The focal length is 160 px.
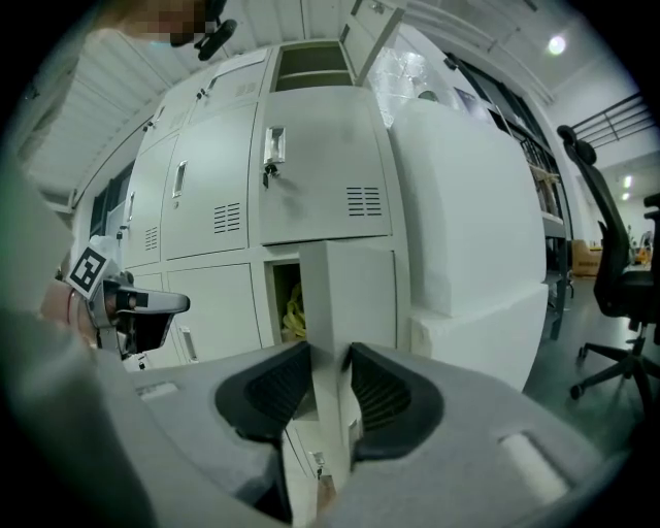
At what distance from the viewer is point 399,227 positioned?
302 millimetres

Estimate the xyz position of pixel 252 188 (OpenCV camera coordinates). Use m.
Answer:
(-0.172, -0.167, 0.298)

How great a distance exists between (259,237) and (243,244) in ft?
0.126

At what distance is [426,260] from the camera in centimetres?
30.8

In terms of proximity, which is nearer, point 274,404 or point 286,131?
point 274,404

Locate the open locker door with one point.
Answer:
[349, 277]

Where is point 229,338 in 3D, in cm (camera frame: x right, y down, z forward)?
(-23.4, 17.0, 30.1)

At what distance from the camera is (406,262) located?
0.304 meters

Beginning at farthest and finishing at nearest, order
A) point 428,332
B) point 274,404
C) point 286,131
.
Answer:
point 286,131, point 428,332, point 274,404

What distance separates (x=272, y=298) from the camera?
1.052ft

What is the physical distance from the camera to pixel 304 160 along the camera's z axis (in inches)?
11.19

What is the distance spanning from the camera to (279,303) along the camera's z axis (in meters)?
0.419

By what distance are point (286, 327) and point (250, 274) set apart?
0.645 feet

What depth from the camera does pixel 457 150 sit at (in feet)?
0.797

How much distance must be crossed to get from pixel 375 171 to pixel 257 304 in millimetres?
377

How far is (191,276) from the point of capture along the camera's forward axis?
29.9 centimetres

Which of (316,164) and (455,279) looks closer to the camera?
(455,279)

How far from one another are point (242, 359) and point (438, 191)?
36.3 centimetres
